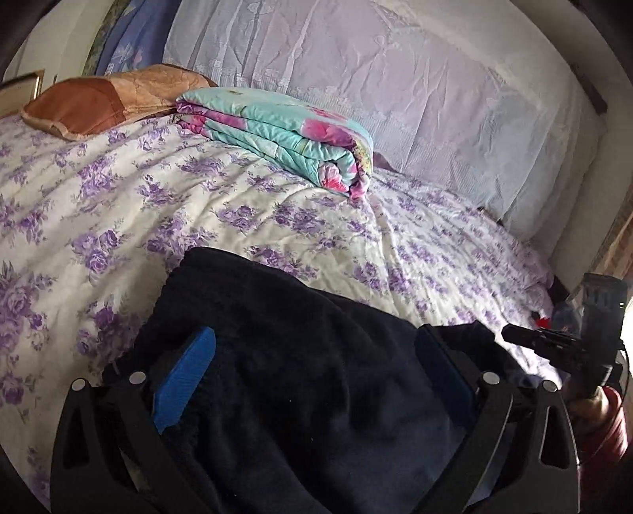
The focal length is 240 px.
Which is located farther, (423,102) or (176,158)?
(423,102)

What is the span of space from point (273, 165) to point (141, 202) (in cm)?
27.1

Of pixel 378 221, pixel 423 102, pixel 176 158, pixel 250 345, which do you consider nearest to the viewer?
pixel 250 345

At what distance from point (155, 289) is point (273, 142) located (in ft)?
1.196

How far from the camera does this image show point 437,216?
0.681 meters

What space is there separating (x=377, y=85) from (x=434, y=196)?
412 mm

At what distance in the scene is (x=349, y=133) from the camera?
44.3 cm

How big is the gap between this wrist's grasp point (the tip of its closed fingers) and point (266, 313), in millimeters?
27

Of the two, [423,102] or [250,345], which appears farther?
[423,102]

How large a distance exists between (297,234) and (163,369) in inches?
8.60

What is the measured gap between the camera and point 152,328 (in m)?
0.094

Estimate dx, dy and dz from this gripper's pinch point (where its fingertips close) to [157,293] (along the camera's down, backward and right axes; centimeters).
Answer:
(-1.3, -0.2, -10.1)

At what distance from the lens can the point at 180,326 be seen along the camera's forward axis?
10.0 cm

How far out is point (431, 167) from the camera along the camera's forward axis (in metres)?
0.735

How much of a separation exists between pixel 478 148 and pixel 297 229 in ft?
2.557

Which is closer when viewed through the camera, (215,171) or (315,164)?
(215,171)

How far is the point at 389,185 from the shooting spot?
2.289 ft

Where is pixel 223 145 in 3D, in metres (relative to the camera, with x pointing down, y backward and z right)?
(-0.205, -0.382, -0.164)

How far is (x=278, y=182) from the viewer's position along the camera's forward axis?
14.02 inches

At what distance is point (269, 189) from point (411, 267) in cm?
24.4

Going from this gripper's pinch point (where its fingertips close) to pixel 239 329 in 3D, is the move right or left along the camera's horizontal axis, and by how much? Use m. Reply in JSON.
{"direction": "left", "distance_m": 0.038}

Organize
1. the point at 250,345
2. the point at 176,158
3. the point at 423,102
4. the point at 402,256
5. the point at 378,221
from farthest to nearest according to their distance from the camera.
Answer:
the point at 423,102, the point at 378,221, the point at 402,256, the point at 176,158, the point at 250,345

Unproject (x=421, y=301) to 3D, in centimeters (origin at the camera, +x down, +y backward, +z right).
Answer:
(5.5, -29.9, 14.1)

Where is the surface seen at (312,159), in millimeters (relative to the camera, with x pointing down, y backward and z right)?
(-182, -415, -4)

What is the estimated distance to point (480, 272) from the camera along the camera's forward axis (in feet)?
1.866

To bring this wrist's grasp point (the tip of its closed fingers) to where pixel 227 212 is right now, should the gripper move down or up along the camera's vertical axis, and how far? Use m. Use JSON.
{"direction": "up", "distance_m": 0.086}

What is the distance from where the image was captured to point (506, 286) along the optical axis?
0.608m
